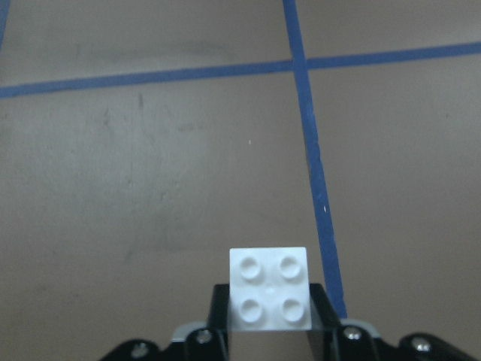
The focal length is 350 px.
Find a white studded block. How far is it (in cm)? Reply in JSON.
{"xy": [269, 277], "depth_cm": 14.0}
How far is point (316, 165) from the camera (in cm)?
23.5
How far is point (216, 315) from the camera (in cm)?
13.0
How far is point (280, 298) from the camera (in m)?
0.137
